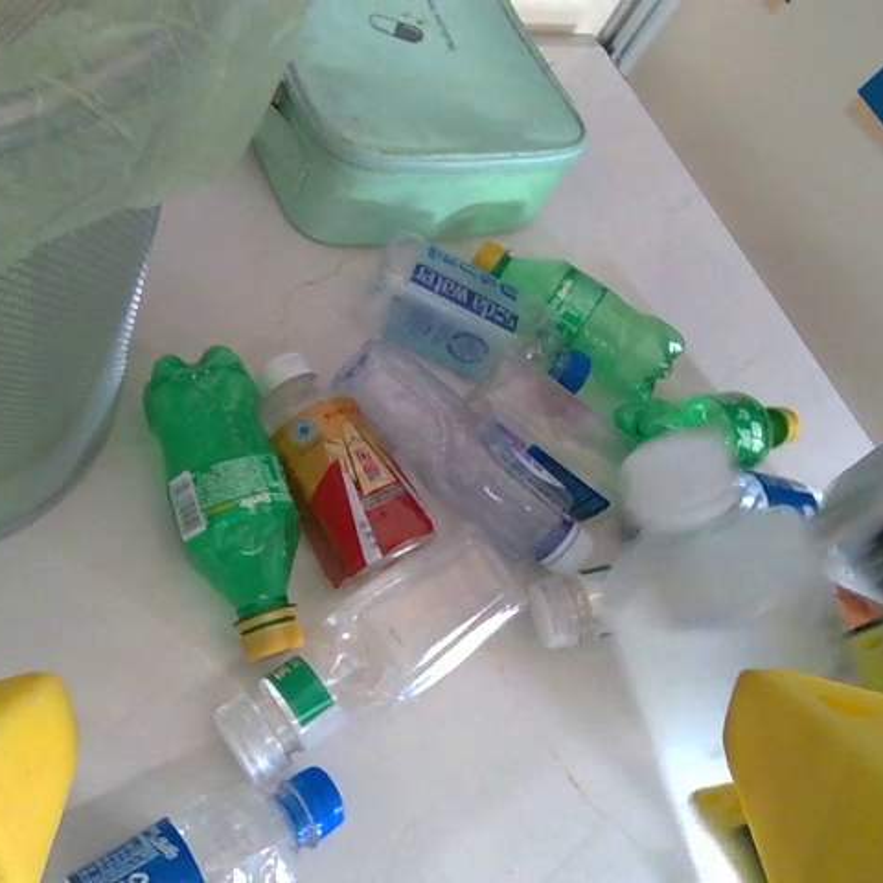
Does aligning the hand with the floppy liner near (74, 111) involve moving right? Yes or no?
no
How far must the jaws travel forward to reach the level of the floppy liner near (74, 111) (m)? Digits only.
0.076
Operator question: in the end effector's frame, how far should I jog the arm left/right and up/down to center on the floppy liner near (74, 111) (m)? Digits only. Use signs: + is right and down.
[-0.060, -0.069]
